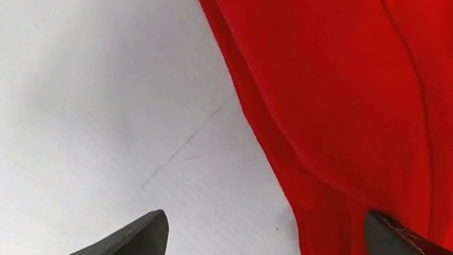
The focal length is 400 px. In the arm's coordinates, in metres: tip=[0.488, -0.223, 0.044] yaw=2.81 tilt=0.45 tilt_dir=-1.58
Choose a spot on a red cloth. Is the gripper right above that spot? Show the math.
Red cloth: pixel (410, 58)
Going straight down, the gripper lands at: (273, 185)
Error right in the picture: about 0.047 m
Error up in the picture: about 0.056 m
Picture right, in the arm's axes = (cos(yaw), sin(yaw)) = (cos(2.81), sin(2.81)) = (-0.946, 0.326)
Picture up, in the arm's axes = (-sin(yaw), cos(yaw)) = (-0.326, -0.946)
Move = error right * picture right + error up * picture up = 0.047 * (-0.946, 0.326) + 0.056 * (-0.326, -0.946) = (-0.063, -0.038) m
Target = tip + move = (0.488, -0.223) + (-0.063, -0.038) = (0.425, -0.261) m
Length of the move = sqrt((-0.063)^2 + (-0.038)^2) = 0.074 m
Lined up (within 0.02 m)? 0.074 >= 0.02, so no
